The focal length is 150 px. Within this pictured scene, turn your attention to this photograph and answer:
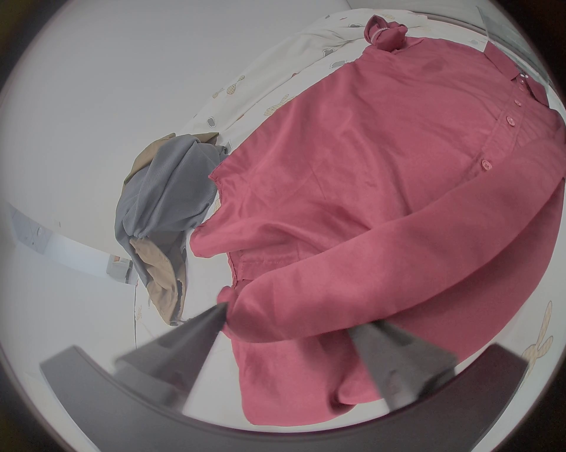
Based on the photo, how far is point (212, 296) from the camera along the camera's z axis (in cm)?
18.0

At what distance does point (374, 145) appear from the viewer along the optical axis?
0.378 ft

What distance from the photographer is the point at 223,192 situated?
9.58 inches

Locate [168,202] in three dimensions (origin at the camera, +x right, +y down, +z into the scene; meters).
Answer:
(-0.195, -0.041, 0.221)

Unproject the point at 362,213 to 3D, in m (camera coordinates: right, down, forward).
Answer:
(0.059, -0.010, 0.105)

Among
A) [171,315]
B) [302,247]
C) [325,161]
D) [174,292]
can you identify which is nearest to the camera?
[302,247]

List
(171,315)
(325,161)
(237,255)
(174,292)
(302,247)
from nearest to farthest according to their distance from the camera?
(302,247)
(325,161)
(237,255)
(171,315)
(174,292)

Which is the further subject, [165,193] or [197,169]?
[197,169]

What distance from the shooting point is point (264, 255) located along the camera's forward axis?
13.8 centimetres

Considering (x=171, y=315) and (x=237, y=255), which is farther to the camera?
(x=171, y=315)

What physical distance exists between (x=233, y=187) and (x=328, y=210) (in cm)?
16.1

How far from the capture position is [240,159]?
21.7 cm

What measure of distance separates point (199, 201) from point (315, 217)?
9.34 inches

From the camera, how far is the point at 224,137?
1.288ft

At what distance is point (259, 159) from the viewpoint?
0.662 ft

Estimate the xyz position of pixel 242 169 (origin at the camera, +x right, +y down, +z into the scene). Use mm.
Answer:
(-61, -85, 218)

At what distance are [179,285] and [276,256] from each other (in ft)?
0.711

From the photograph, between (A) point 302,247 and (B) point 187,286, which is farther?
(B) point 187,286

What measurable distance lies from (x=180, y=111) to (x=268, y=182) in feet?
3.063

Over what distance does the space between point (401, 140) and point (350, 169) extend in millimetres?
56

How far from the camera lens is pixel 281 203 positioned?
5.99 inches

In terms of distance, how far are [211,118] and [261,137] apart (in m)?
0.431

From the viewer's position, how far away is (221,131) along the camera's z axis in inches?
17.40
